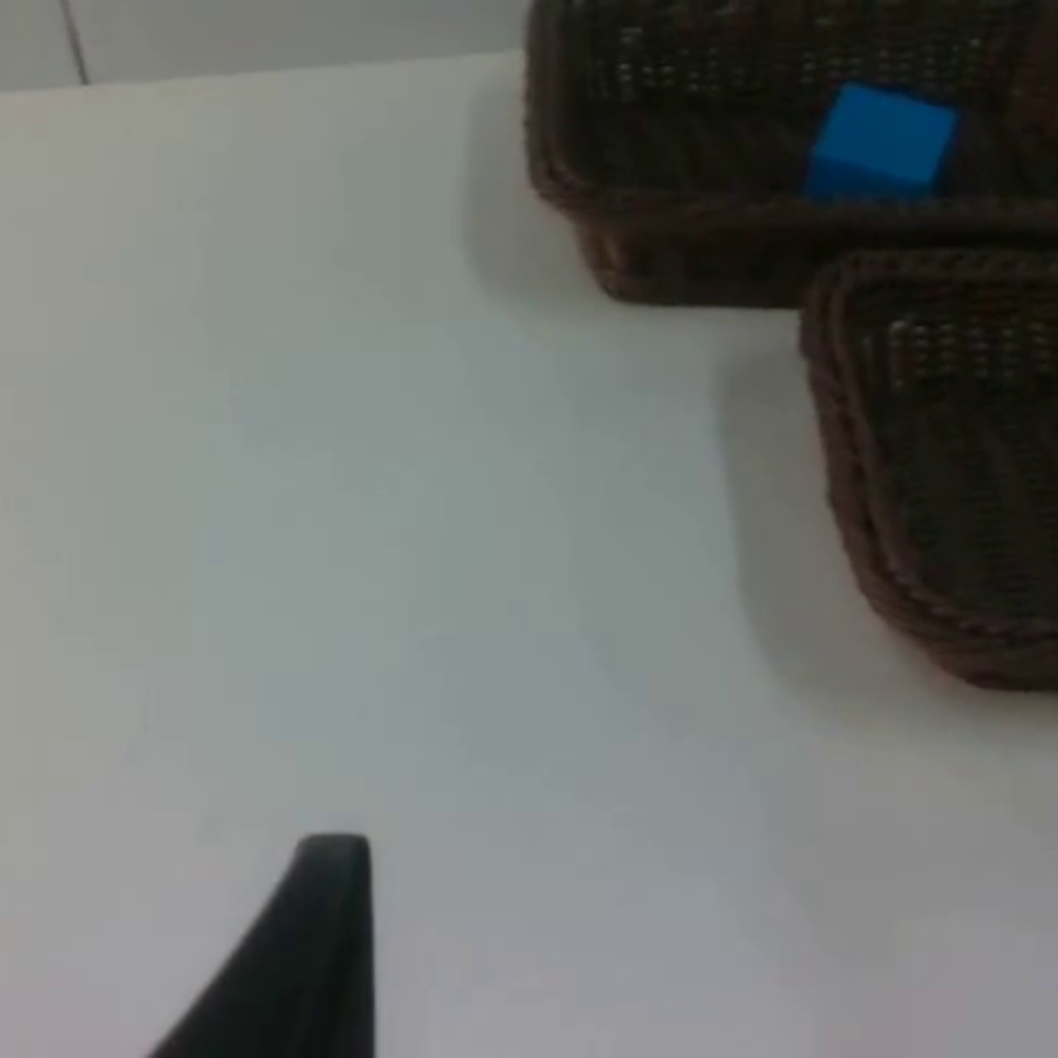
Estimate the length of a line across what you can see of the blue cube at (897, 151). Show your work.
True size ≈ 5.2 cm
Edge pixels: (816, 138), (945, 160)
Size in pixels = √((945 - 816)² + (160 - 138)²) = 131 px
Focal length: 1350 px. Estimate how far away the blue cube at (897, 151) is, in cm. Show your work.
Depth = focal length × true size / size in pixels = 1350 × 5.2 / 131 = 53.6 cm
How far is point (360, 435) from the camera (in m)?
0.56
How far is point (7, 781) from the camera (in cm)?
45.4
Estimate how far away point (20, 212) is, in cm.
66.3
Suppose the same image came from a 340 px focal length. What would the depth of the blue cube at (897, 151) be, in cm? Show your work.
Depth = focal length × true size / size in pixels = 340 × 5.2 / 131 = 13.5 cm
